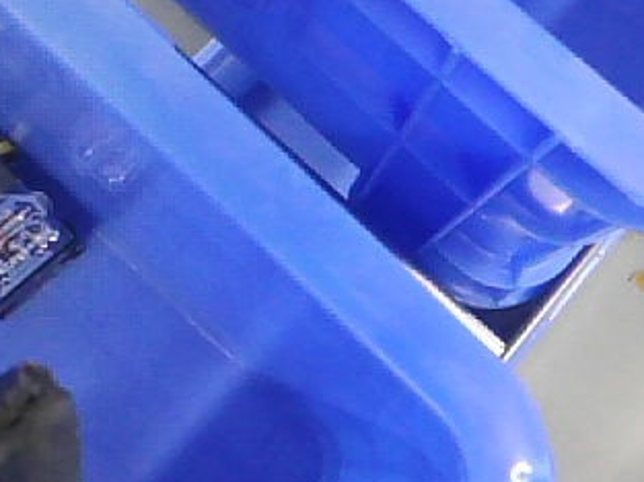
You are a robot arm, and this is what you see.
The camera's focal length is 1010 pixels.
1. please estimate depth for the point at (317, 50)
262 millimetres.
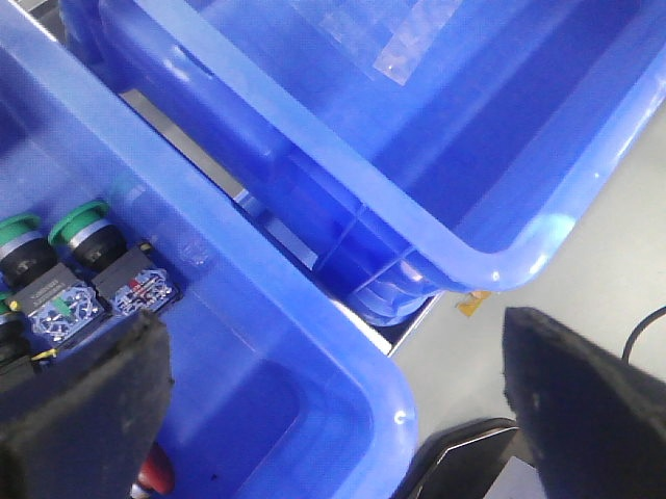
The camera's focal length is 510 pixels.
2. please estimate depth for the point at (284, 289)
182 millimetres.
